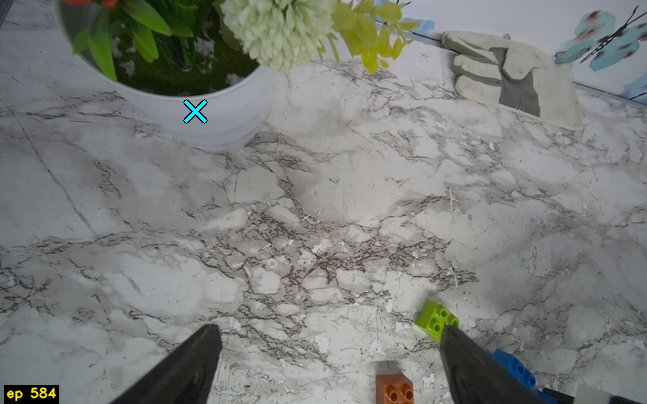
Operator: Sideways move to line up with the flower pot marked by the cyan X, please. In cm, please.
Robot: left: 8.4
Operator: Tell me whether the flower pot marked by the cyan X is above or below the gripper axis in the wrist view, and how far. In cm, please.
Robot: up: 7.3
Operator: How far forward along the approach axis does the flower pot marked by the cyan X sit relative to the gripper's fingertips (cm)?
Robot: 9.4
